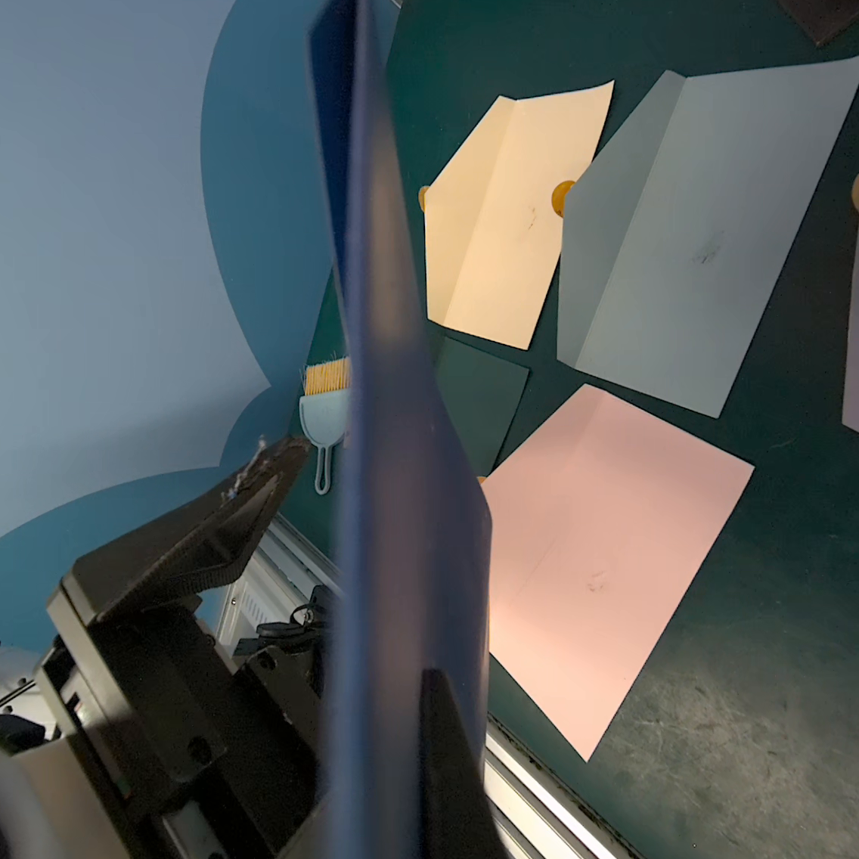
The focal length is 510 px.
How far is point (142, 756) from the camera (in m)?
0.140
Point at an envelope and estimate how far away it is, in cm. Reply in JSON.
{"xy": [493, 221], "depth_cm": 50.4}
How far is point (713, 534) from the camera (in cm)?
32.5
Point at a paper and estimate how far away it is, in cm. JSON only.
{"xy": [614, 495], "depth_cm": 37.5}
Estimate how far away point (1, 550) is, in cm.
60.2
